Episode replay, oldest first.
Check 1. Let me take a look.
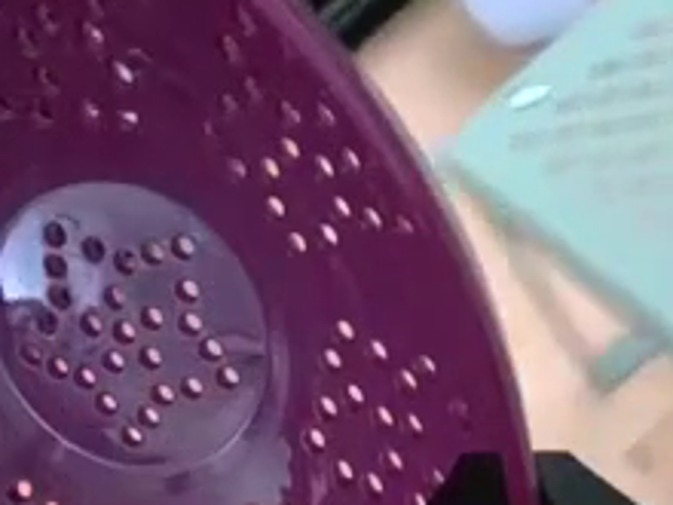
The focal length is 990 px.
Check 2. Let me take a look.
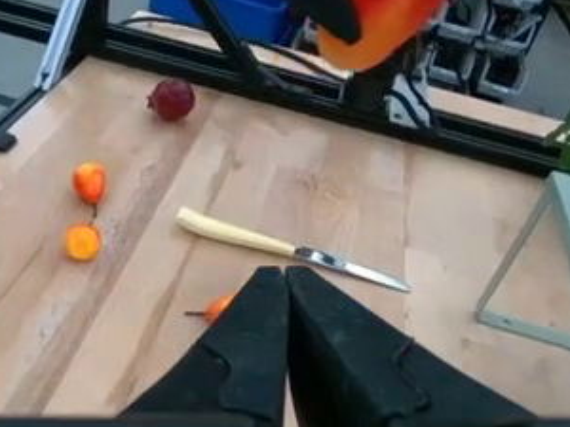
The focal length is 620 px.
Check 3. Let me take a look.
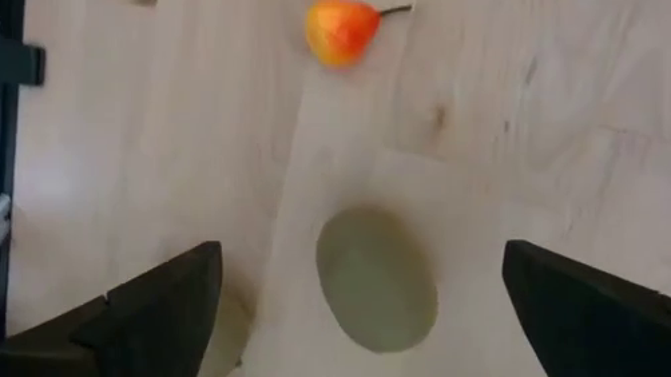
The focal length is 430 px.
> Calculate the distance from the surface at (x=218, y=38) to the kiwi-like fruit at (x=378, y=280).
The distance is about 159 millimeters.
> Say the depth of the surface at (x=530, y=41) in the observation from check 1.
It's about 521 millimeters away.
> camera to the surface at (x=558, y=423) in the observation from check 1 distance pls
About 391 millimeters from the camera.
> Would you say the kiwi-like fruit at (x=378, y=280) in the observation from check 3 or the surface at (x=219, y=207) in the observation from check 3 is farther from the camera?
Looks like the surface at (x=219, y=207) in the observation from check 3.
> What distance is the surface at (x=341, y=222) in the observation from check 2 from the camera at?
It's about 615 millimeters away.
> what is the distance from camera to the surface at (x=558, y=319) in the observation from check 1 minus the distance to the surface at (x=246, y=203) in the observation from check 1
Roughly 276 millimeters farther from the camera.
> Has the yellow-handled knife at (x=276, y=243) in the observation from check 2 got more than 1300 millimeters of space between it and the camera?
No.
